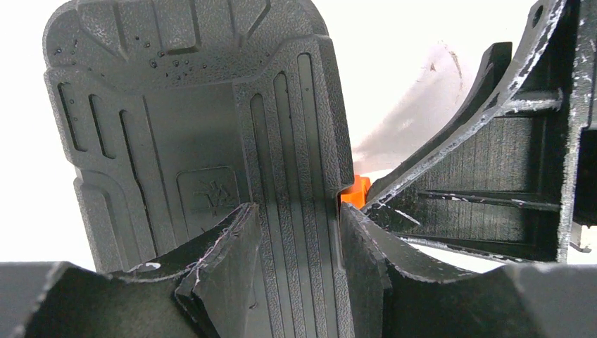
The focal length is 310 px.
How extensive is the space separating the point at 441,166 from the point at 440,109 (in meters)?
0.101

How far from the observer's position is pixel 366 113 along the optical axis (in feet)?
0.722

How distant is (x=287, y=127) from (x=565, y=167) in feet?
0.372

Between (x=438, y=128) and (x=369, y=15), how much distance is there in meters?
0.094

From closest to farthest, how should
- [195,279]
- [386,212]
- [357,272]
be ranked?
[195,279], [357,272], [386,212]

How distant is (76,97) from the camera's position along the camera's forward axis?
14.1 centimetres

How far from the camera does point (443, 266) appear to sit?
73mm

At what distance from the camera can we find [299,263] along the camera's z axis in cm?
16.7

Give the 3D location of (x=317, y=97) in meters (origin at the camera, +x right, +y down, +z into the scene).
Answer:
(0.010, -0.038, 0.146)

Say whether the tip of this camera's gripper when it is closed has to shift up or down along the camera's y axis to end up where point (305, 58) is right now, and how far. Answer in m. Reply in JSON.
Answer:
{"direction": "up", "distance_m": 0.074}

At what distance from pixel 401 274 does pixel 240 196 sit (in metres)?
0.106

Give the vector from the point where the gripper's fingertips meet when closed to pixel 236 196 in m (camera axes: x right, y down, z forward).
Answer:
(-0.029, -0.009, 0.007)

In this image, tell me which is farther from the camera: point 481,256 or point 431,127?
point 431,127

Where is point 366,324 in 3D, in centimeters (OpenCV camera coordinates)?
(2.1, 4.4, 9.1)

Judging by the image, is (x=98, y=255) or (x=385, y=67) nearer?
(x=98, y=255)

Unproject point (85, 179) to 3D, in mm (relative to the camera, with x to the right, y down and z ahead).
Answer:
(-105, 1, 153)

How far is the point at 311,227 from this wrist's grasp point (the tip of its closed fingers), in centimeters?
1.7

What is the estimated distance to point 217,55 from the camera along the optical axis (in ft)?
0.460

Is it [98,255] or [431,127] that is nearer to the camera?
[98,255]

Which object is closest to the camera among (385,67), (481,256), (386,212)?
(481,256)

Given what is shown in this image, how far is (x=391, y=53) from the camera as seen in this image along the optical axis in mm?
212

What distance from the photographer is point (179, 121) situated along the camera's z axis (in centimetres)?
14.6

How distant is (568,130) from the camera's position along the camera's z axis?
0.109 m

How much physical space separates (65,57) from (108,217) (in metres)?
0.078

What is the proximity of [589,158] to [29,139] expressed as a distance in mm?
310

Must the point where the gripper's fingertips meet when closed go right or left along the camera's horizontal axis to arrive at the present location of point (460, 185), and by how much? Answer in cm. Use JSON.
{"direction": "right", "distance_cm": 7.6}

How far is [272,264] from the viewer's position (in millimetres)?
166
